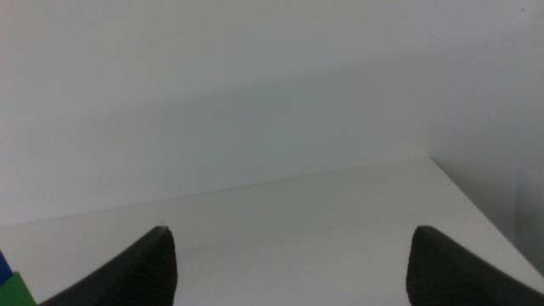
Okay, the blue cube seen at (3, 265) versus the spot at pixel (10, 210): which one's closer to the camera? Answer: The blue cube seen at (3, 265).
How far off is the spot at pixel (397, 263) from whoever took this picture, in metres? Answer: 0.414 metres.
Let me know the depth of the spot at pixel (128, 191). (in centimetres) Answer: 67.1 centimetres.
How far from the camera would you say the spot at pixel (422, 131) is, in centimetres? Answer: 62.9 centimetres.
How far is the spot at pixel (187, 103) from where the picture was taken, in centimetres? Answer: 61.4 centimetres.
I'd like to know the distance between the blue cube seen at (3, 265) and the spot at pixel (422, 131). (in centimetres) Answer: 57.8 centimetres.
